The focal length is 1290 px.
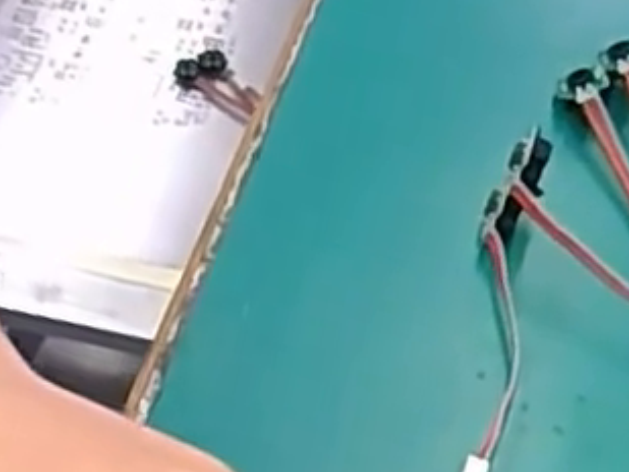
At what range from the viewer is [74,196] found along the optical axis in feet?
2.365

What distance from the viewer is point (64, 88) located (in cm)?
75.4

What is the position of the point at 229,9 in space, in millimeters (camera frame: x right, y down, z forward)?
(-53, -140, 791)

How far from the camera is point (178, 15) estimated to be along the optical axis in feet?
2.594

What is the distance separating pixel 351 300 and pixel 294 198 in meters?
0.051

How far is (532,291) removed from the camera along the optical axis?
14.32 inches

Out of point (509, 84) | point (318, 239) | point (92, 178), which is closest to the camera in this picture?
point (509, 84)

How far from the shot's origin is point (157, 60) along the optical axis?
771 mm

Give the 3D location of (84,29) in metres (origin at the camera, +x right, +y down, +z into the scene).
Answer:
(-0.139, -0.126, 0.784)

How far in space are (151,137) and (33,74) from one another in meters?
0.087

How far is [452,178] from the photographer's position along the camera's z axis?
1.736 feet

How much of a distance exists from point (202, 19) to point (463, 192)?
312mm

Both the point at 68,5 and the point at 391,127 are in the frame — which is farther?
the point at 68,5

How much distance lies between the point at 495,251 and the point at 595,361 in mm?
39

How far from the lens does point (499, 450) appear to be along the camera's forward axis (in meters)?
0.319

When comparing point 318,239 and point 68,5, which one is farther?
point 68,5

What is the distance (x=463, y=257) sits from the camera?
532mm

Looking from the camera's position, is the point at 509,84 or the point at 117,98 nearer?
the point at 509,84

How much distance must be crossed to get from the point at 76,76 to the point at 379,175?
28.3cm

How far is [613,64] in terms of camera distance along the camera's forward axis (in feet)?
1.231

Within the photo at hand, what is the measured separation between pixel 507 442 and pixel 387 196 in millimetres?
236

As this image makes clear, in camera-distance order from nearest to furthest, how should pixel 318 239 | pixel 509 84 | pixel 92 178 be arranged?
pixel 509 84 → pixel 318 239 → pixel 92 178

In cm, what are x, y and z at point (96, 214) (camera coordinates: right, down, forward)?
(-11.9, -1.2, 71.3)
